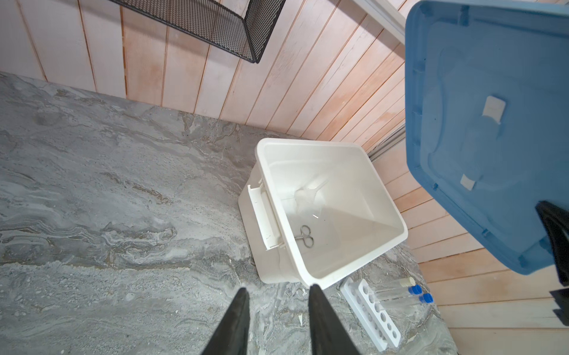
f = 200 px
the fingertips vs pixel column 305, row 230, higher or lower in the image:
Lower
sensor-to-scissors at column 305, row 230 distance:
51.7 centimetres
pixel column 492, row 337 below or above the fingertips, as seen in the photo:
Below
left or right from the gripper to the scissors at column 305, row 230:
Right
